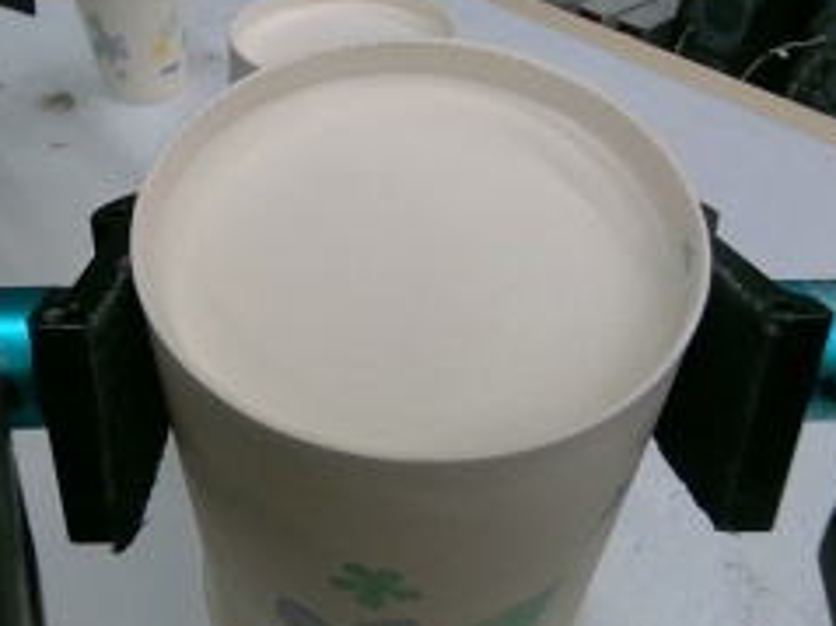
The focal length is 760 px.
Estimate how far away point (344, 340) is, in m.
0.08
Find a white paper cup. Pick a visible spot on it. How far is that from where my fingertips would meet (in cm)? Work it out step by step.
Where the fingertips would meet: pixel (395, 326), depth ≈ 11.2 cm
White paper cup: pixel (421, 246), depth ≈ 9.0 cm
Ahead = object depth − fingertip depth = 9.0 − 11.2 = -2.2 cm
Right of the fingertips ≈ 0.1 cm
Down from the fingertips ≈ -1.1 cm
Straight-line distance = √(ahead² + right² + down²) = √((-2.2)² + 0.1² + (-1.1)²) = 2.5 cm
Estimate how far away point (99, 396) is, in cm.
8.1
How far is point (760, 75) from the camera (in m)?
1.56
